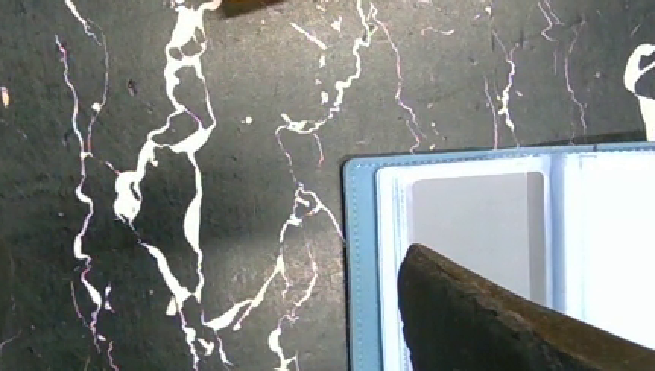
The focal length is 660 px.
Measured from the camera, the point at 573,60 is 29cm away.
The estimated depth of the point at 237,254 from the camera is 27cm.
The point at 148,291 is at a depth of 26cm.
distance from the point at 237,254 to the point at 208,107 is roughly 6cm
